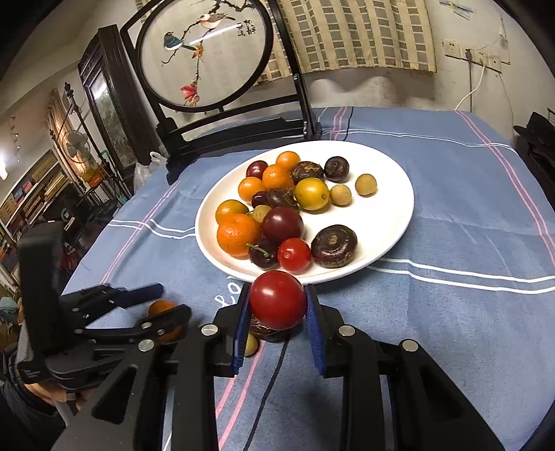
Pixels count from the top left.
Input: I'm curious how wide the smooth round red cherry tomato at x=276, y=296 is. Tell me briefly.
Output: The smooth round red cherry tomato at x=276, y=296: about 29 mm.
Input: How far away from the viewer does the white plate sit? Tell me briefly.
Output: The depth is 205 mm.
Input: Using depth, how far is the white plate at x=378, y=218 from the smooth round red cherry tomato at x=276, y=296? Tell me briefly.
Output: roughly 155 mm
